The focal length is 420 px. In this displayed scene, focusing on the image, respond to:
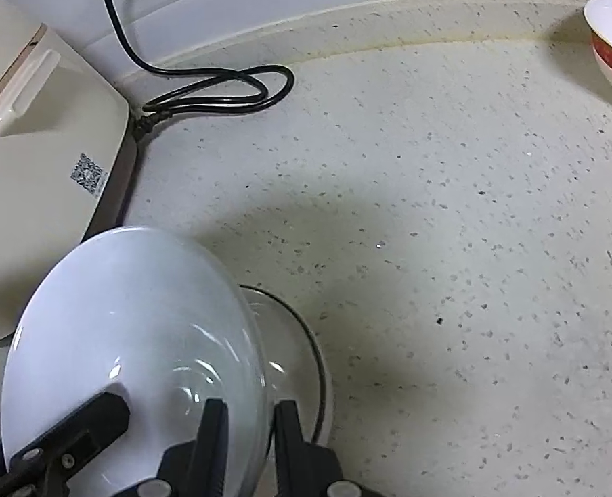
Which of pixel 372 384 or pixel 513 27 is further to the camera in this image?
pixel 513 27

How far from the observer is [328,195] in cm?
26.0

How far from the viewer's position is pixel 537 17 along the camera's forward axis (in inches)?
11.05

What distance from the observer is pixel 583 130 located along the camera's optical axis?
0.225 m

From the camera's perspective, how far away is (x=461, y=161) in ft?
0.793

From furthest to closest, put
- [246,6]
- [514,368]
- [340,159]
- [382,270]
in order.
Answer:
[246,6]
[340,159]
[382,270]
[514,368]

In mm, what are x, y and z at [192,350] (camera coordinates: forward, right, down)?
(148, -42, 38)

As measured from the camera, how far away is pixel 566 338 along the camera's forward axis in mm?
169

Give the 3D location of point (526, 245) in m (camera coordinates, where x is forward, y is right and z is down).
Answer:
(0.201, 0.118, -0.005)

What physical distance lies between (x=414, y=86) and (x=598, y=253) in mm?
177

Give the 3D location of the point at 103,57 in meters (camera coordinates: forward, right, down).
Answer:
(0.375, -0.204, -0.213)

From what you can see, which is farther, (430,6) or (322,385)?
(430,6)

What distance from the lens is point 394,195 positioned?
0.803ft

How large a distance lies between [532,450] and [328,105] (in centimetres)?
26.6

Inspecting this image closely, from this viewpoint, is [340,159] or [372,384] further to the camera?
[340,159]

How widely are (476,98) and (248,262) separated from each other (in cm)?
19.7

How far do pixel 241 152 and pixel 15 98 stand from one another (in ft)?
0.559

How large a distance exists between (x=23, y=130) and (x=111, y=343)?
0.170 meters

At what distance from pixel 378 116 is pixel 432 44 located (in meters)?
0.103

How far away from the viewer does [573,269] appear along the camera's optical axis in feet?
0.608

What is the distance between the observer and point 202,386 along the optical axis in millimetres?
144

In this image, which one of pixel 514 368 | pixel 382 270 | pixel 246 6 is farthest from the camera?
pixel 246 6

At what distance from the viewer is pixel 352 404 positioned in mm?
187
